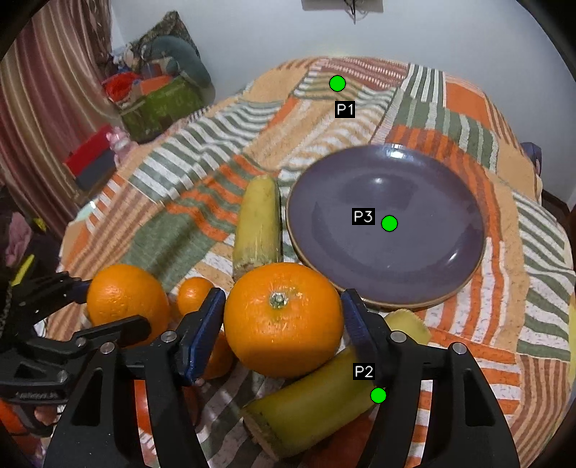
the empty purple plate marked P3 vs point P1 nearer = The empty purple plate marked P3.
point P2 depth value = 9 cm.
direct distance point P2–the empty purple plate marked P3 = 14 cm.
